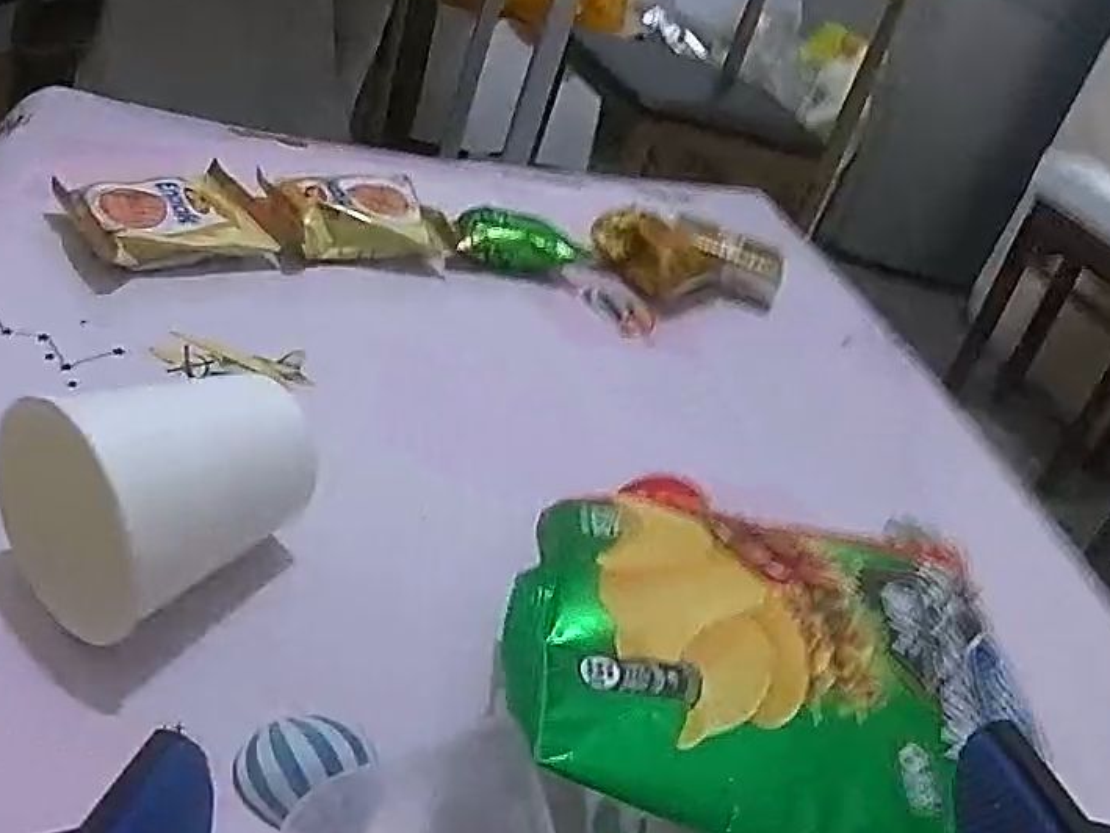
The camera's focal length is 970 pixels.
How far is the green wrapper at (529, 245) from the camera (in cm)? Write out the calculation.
Physical size ≈ 7.3 cm
Opposite edges: (455, 229), (582, 258)
Apparent size = √((582 − 455)² + (258 − 229)²) = 130 px
Distance = focal length × physical size / apparent size = 970 × 7.3 / 130 = 54.5 cm
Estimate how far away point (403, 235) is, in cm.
49.1
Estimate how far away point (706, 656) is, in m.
0.218
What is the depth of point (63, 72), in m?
1.158
